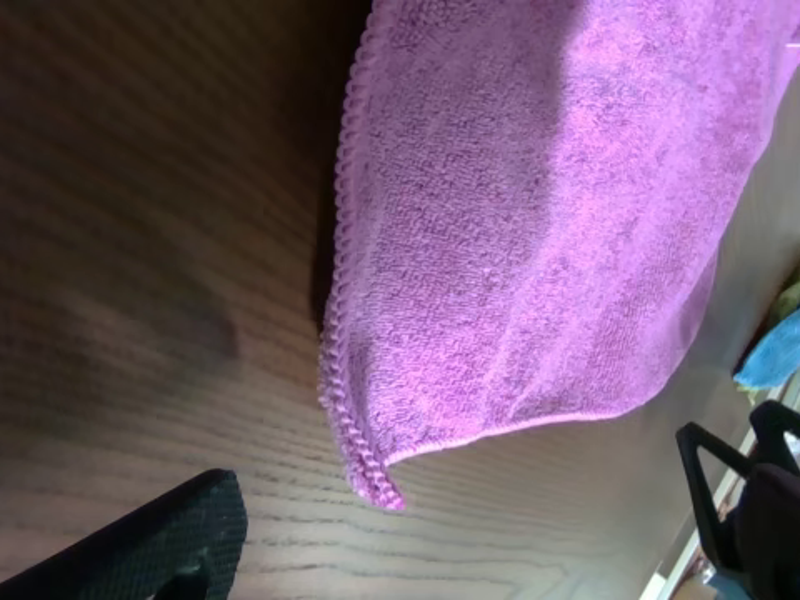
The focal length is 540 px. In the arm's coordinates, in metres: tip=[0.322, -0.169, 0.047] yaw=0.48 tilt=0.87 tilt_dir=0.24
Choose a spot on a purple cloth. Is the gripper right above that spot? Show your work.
Purple cloth: pixel (560, 119)
Where the gripper would land: (291, 348)
Gap right in the image ~ 0.094 m
Gap up in the image ~ 0.032 m
Image right, in the arm's axes = (cos(yaw), sin(yaw)) = (cos(0.48), sin(0.48)) = (0.887, 0.462)
Image up, in the arm's axes = (-sin(yaw), cos(yaw)) = (-0.462, 0.887)
Move = gap right * image right + gap up * image up = 0.094 * (0.887, 0.462) + 0.032 * (-0.462, 0.887) = (0.069, 0.072) m
Target = tip + move = (0.322, -0.169) + (0.069, 0.072) = (0.391, -0.097) m
Length of the move = sqrt(0.069**2 + 0.072**2) = 0.100 m
Lined up (within 0.02 m)? 0.100 >= 0.02, so no
